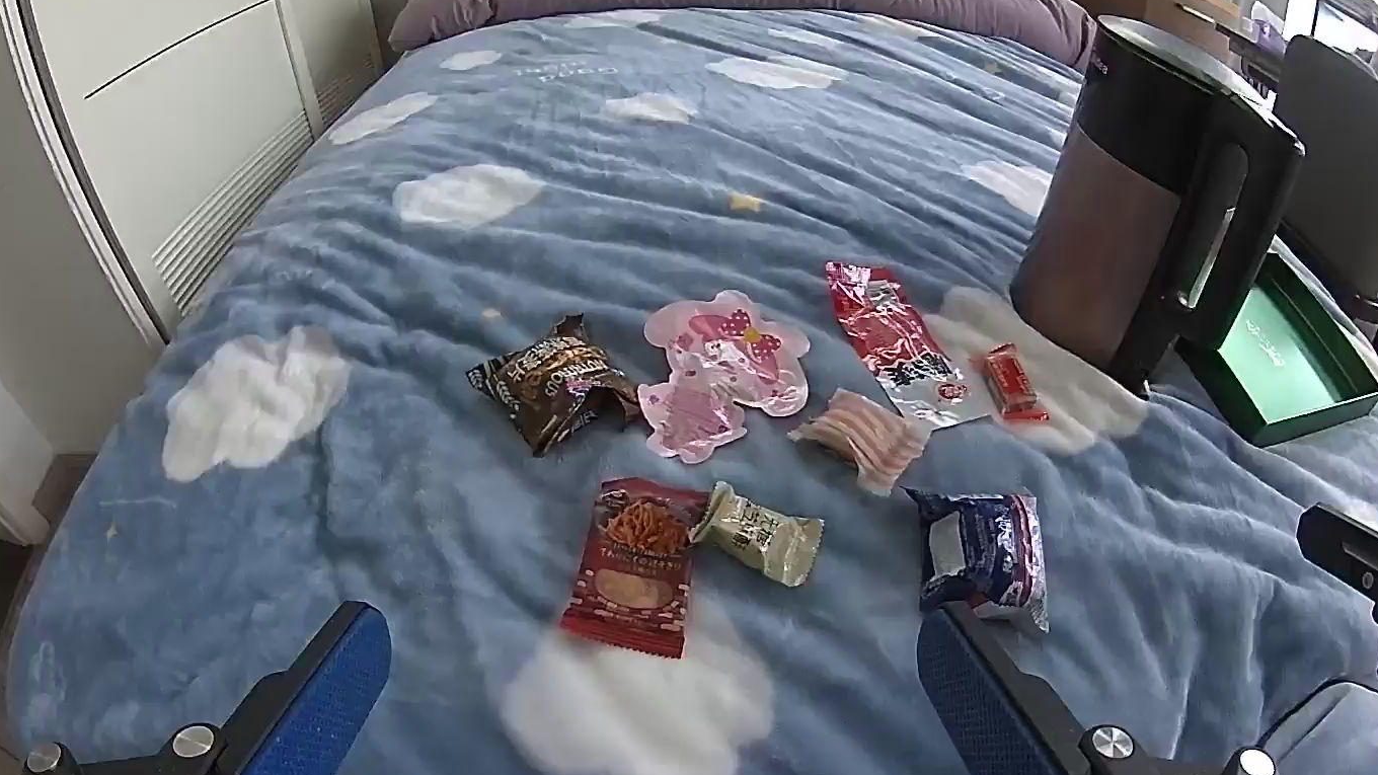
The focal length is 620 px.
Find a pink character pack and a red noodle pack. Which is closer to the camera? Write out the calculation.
Pink character pack: at (722, 373), depth ≈ 36.0 cm
Red noodle pack: at (636, 571), depth ≈ 28.8 cm
Comparison: 28.8 < 36.0
Closer: red noodle pack
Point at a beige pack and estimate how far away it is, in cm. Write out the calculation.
Location: (765, 532)
Edges: (706, 514), (816, 558)
Size in the image = √((816 − 706)² + (558 − 514)²) = 118 px
Real size ≈ 5.8 cm
Distance from the camera = focal length × real size ÷ size in the image = 620 × 5.8 ÷ 118 = 30.5 cm
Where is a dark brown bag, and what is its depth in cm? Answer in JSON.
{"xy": [550, 388], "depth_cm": 33.5}
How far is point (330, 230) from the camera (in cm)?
52.6
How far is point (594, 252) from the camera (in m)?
0.450
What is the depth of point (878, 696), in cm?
24.5
